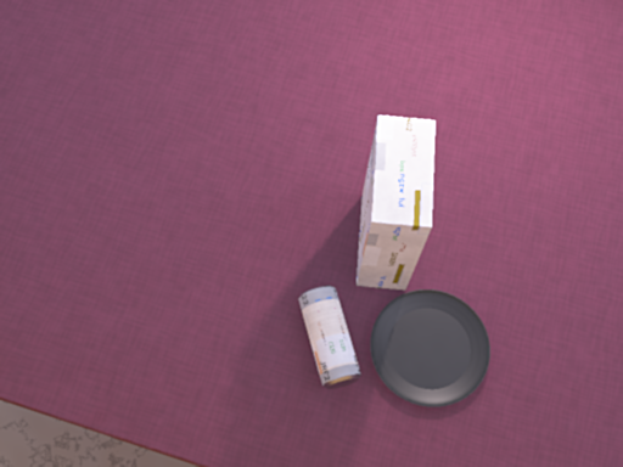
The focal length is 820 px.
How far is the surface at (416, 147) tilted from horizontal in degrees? 0
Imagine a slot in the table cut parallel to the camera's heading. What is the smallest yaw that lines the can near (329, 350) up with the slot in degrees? 19
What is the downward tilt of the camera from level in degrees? 68
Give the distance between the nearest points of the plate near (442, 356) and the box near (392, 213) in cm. 0.7
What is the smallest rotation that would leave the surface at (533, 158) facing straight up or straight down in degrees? 0
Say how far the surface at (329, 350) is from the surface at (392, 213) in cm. 23.0
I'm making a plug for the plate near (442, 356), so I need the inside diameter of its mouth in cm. 16.4
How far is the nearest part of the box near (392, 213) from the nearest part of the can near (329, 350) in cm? 3.5
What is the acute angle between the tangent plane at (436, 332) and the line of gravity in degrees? 90
